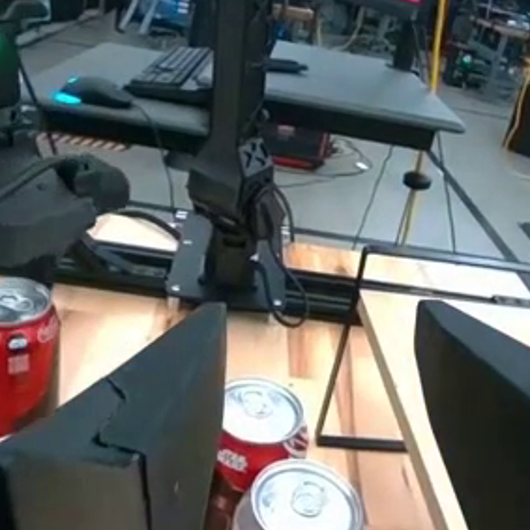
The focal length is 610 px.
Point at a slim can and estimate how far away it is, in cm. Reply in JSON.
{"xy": [302, 506], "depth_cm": 29.2}
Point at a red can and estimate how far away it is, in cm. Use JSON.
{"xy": [6, 330], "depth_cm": 33.2}
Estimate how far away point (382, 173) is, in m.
3.485
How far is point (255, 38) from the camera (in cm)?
52.6
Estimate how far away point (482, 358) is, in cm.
8.0
